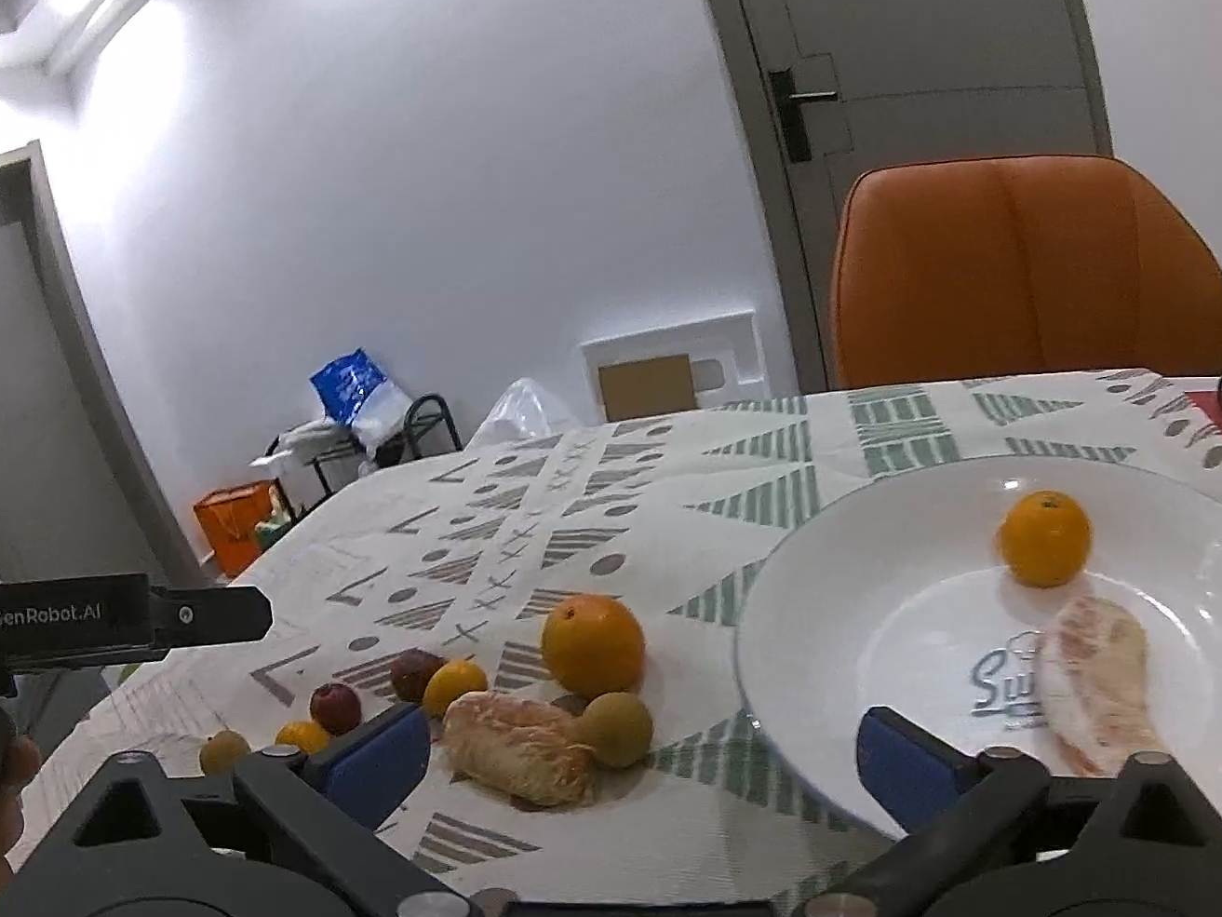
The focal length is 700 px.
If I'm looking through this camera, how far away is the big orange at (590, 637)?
262 millimeters
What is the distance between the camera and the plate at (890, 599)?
260 millimeters
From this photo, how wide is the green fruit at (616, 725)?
26 millimeters
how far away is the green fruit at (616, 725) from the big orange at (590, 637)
42 millimeters
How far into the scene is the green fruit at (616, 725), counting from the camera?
231 millimeters
